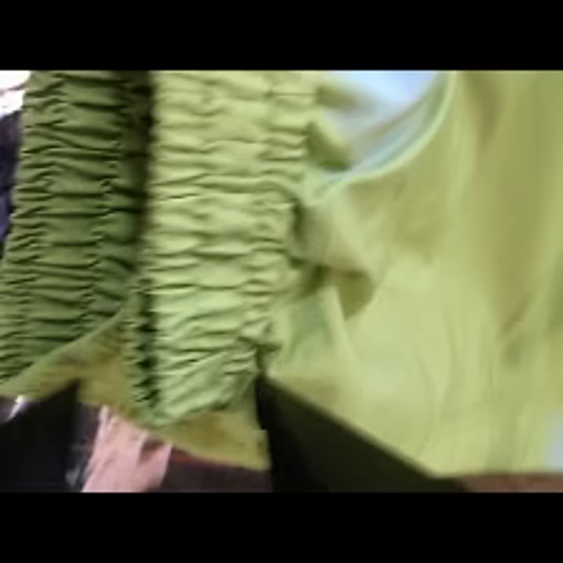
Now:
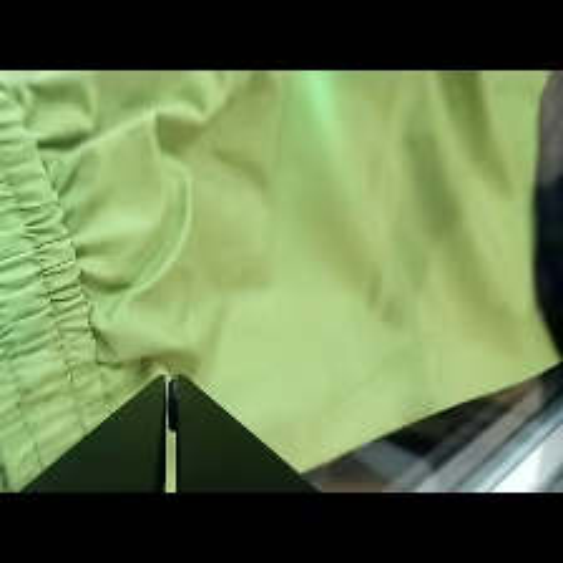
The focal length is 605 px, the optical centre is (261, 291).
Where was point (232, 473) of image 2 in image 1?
on the gripper
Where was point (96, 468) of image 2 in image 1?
on the gripper
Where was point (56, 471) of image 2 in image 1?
on the gripper
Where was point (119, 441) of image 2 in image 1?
on the gripper
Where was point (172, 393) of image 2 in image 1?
on the gripper
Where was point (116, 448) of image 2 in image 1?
on the gripper
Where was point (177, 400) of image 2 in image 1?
on the gripper
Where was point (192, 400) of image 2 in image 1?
on the gripper
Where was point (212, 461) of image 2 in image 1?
on the gripper
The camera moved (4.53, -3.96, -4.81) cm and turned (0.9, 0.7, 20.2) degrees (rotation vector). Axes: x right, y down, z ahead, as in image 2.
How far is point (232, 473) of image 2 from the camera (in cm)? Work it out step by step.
Match in image 1: it moves with the camera, so can't triangulate
Estimated depth ~ 10.5 cm
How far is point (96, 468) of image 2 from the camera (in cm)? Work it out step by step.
Match in image 1: it moves with the camera, so can't triangulate
Estimated depth ~ 10.6 cm
